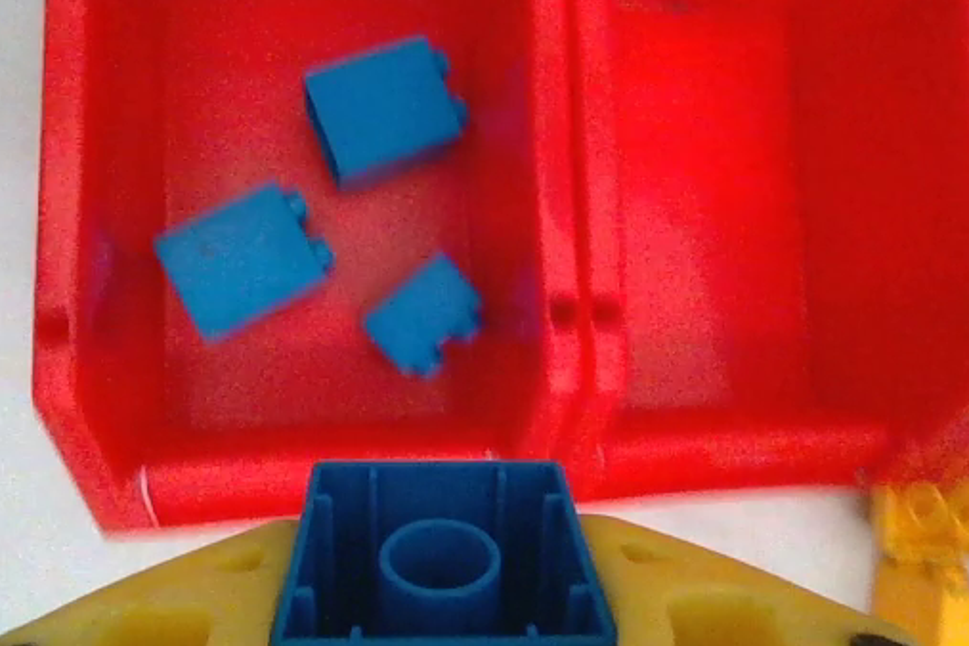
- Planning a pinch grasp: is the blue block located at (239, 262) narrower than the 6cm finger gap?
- Yes
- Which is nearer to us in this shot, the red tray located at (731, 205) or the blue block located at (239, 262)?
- The blue block.
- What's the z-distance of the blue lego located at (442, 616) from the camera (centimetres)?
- Maybe 7.9cm.
